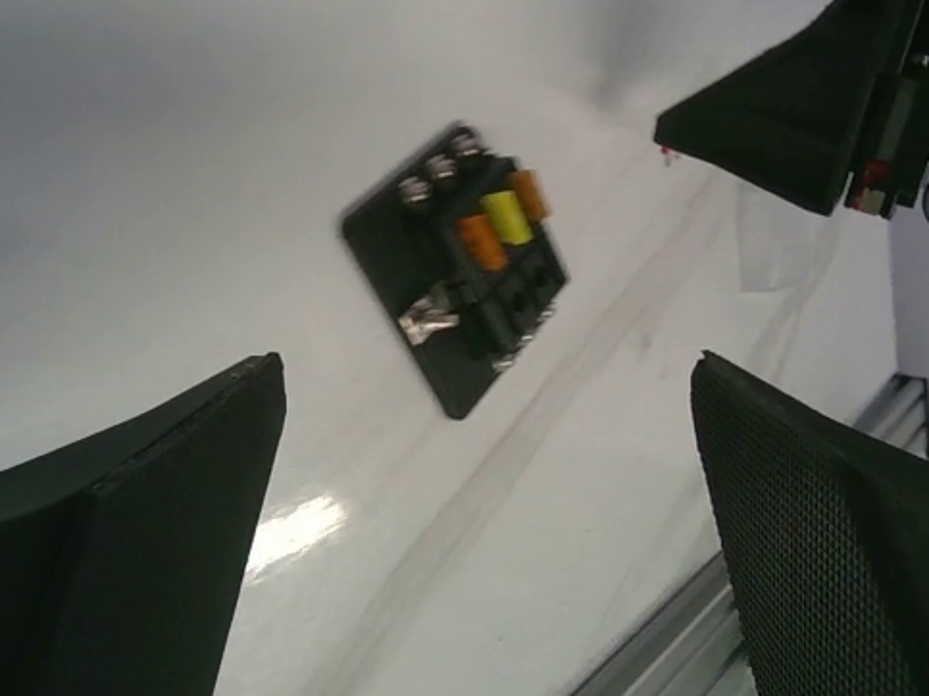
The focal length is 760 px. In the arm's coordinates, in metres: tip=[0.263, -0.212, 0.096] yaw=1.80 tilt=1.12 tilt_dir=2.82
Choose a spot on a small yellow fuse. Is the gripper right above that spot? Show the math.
Small yellow fuse: at (501, 204)
Going straight down, the gripper lands at: (229, 338)
Offset right in the picture ≈ 0.083 m
Offset up in the picture ≈ 0.040 m
Picture right, in the arm's axes = (cos(yaw), sin(yaw)) = (cos(1.80), sin(1.80)) = (-0.227, 0.974)
Picture up, in the arm's axes = (-sin(yaw), cos(yaw)) = (-0.974, -0.227)
Move = offset right * picture right + offset up * picture up = 0.083 * (-0.227, 0.974) + 0.040 * (-0.974, -0.227) = (-0.058, 0.072) m
New position = tip + move = (0.263, -0.212) + (-0.058, 0.072) = (0.205, -0.140) m
Distance to move = sqrt((-0.058)^2 + 0.072^2) = 0.092 m
Lined up (within 0.02 m)? 0.092 >= 0.02, so no
